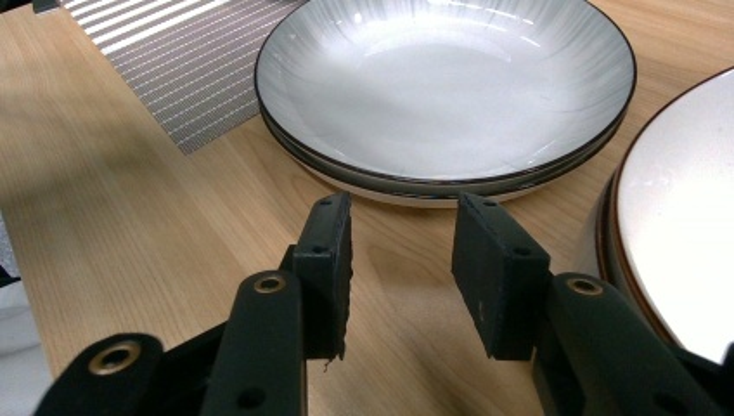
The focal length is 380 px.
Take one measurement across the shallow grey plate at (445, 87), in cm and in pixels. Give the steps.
Real size ≈ 15.3 cm
Edges: (260, 104), (627, 104)
Size in the image = 627 − 260 = 367 px
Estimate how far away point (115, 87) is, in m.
0.259
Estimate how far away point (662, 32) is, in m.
0.244
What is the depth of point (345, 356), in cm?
13.9
